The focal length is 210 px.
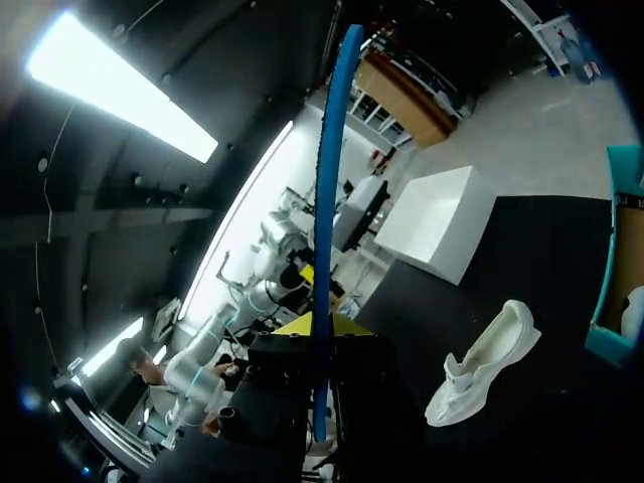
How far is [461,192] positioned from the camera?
0.46 m

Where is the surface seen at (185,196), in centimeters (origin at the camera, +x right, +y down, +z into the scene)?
(-284.5, -83.9, 367.5)

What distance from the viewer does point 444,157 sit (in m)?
2.49

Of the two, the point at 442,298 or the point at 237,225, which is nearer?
the point at 442,298

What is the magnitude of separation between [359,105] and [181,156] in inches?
162.53

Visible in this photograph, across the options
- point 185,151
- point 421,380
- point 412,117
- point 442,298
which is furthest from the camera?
point 412,117

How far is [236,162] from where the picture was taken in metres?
4.59

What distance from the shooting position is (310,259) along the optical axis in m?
0.50

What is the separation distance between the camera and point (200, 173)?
3785 mm

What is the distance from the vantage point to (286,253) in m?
0.53

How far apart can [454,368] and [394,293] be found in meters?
0.51

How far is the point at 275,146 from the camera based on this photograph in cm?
460.7

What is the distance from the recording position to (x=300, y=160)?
15.902ft

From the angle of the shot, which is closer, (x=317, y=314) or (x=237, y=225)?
(x=317, y=314)

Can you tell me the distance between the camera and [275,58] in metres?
3.14

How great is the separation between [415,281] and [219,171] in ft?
16.70

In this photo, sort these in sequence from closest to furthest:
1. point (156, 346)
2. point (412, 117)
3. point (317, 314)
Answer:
point (317, 314) → point (412, 117) → point (156, 346)

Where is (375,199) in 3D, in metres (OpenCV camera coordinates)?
(0.431, -0.314, 1.722)

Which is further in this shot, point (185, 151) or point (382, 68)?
point (382, 68)

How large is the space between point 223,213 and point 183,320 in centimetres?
325.7

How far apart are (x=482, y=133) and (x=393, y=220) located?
2275mm

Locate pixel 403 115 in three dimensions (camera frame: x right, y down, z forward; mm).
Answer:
(1312, -2030, 2951)

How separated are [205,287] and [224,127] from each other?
12.982 ft
